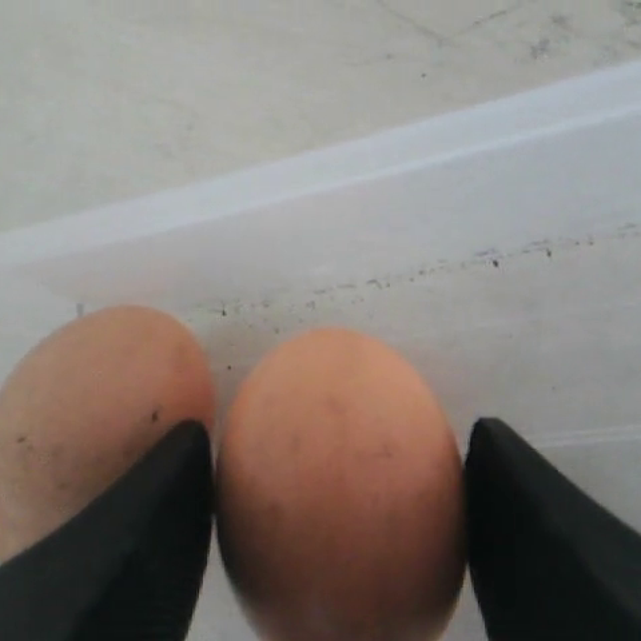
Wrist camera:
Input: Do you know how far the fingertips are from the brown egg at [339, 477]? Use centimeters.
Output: 2.3cm.
